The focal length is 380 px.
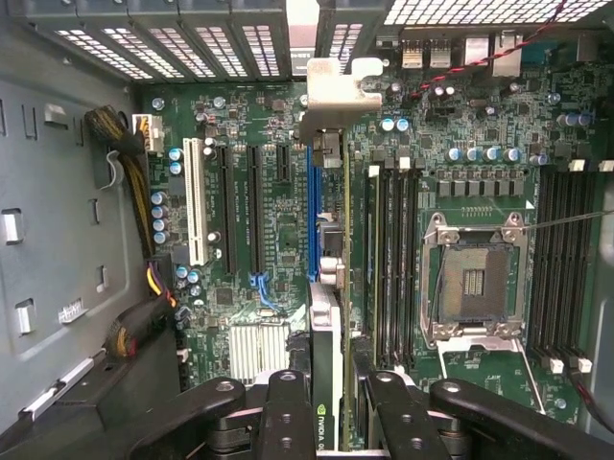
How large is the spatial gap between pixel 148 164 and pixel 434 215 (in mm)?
203

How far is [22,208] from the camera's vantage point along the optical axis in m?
0.155

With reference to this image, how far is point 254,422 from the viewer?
96 mm

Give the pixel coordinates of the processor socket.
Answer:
(475, 283)

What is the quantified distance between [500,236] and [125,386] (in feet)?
0.841

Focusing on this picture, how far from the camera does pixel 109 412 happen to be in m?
0.174

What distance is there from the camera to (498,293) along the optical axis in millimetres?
275

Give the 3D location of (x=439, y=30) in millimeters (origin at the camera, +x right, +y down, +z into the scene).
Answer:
(79, -120, 220)

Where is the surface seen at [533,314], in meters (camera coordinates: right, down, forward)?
(0.168, 0.059, 0.276)

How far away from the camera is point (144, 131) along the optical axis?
23.4 centimetres

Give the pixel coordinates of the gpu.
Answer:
(326, 325)

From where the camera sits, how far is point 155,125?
245mm

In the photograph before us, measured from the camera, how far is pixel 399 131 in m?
0.259

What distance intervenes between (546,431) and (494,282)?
0.690 ft

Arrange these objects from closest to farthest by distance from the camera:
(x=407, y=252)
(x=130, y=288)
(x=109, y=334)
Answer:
(x=109, y=334)
(x=130, y=288)
(x=407, y=252)

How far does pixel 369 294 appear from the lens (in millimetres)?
273

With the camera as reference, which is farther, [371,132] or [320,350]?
[371,132]

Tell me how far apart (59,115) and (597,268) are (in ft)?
1.167

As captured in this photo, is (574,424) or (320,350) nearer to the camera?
(320,350)
